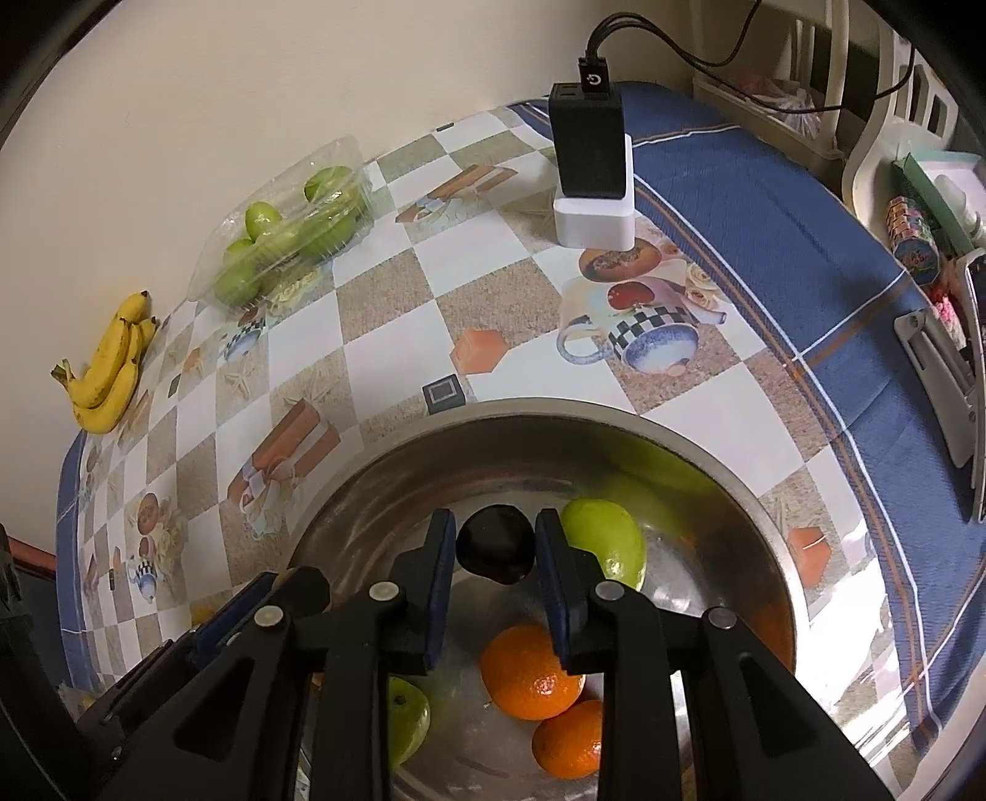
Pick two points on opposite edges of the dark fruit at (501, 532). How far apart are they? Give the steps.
True span ~ 2.7 cm
Edges: (485, 577), (512, 505)
Span in pixels = sqrt((512 - 485)**2 + (577 - 505)**2) = 77 px
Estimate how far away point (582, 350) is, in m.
0.183
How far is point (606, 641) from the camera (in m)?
0.066
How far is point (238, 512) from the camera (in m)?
0.203
